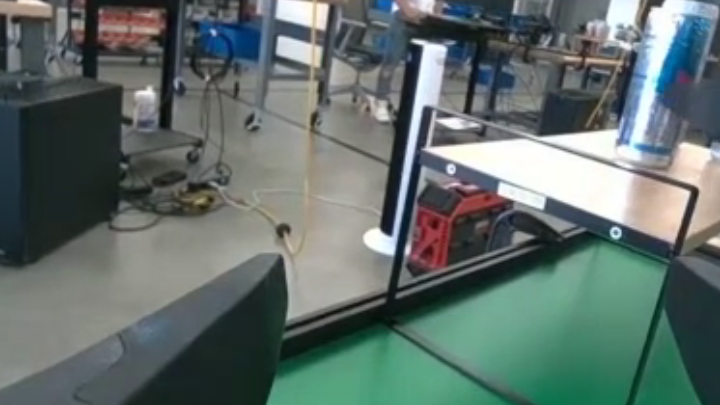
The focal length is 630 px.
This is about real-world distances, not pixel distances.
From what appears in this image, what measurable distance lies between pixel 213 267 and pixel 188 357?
73.83 inches

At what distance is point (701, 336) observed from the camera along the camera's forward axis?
0.301ft

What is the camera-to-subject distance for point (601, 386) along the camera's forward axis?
453 mm

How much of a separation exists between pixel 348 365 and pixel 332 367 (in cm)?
1.2

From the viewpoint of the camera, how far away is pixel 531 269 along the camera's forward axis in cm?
65.2

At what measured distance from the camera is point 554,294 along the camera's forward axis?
600mm

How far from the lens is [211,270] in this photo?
6.141 ft

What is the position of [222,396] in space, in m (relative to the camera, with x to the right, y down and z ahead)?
(-0.017, 0.025, 0.083)

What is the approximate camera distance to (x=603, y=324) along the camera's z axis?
54.8cm

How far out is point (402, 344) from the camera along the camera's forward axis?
48.4 cm

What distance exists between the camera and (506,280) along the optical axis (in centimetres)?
61.8

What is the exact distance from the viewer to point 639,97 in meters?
0.66

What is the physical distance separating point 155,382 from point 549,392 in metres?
0.42

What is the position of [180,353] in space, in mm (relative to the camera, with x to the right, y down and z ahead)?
(-20, 17, 73)

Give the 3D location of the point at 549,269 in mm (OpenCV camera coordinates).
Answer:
(204, 71, 659)
